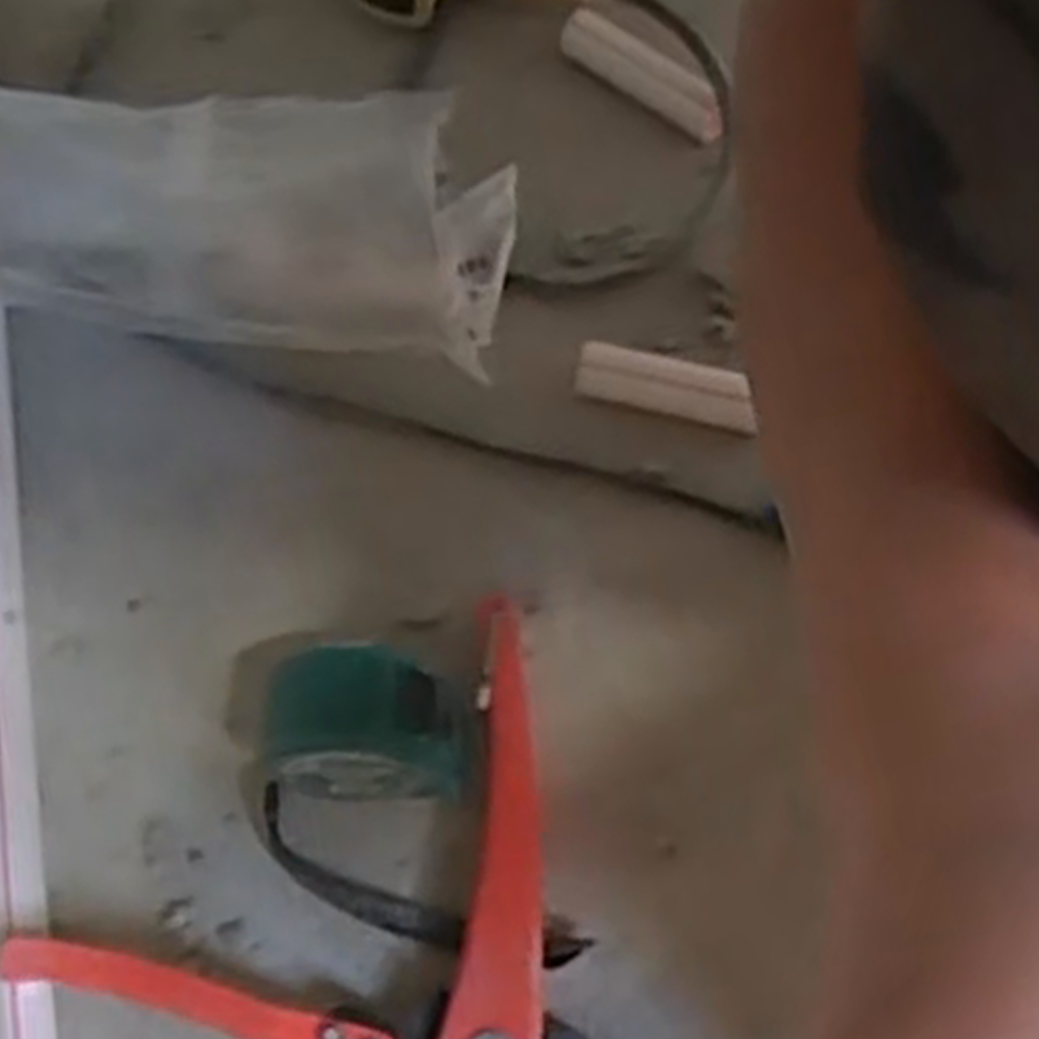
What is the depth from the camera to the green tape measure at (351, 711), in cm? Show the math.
Opposite edges: (259, 720), (470, 720)
Real size parallel to the image plane ≈ 6.9 cm
Apparent size = 470 − 259 = 211 px
Focal length ≈ 1630 px
Depth = focal length × real size / apparent size = 1630 × 6.9 / 211 = 53.3 cm
